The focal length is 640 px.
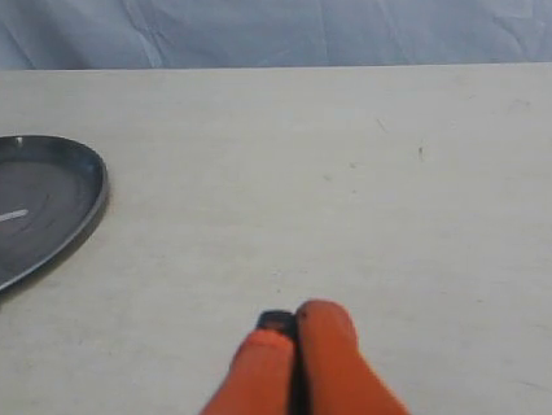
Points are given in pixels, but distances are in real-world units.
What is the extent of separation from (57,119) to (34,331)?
13.13 inches

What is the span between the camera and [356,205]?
46.5 centimetres

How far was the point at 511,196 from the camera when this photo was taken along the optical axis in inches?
17.56

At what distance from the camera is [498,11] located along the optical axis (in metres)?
0.722

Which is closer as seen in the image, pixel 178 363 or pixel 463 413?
pixel 463 413

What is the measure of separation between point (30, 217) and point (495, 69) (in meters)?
0.447

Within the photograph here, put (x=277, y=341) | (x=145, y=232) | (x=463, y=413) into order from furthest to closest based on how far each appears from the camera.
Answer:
(x=145, y=232), (x=463, y=413), (x=277, y=341)

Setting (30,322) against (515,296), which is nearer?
(515,296)

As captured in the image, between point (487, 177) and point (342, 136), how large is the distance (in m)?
0.136

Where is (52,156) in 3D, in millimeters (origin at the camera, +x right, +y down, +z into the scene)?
(-204, -47, 590)

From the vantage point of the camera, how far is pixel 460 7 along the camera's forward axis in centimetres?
73.0

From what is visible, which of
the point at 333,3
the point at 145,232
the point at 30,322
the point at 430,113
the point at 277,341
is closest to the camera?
the point at 277,341

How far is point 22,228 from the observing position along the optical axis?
505 mm

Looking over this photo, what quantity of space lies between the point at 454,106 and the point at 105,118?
350 mm

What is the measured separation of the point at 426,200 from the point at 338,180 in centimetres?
7.4

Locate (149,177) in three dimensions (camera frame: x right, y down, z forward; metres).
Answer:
(-0.108, -0.026, 0.547)

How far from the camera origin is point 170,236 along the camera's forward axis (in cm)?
46.8

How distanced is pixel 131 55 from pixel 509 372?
2.509 ft

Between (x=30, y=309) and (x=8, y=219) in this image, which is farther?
(x=8, y=219)

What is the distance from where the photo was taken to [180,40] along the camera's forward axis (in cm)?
89.6

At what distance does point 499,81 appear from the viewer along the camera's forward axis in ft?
1.960

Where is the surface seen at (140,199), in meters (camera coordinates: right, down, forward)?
(-0.109, -0.007, 0.519)

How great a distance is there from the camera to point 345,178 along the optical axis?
1.631 ft
